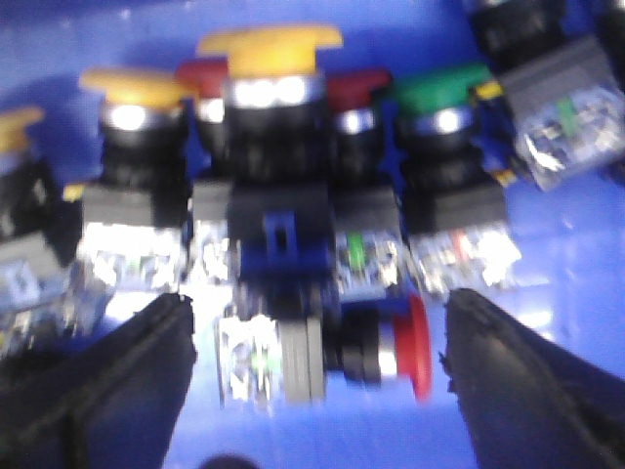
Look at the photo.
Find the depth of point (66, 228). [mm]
169 mm
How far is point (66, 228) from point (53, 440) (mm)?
126 mm
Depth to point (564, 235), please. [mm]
214 mm
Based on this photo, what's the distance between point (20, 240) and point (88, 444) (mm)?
112 mm
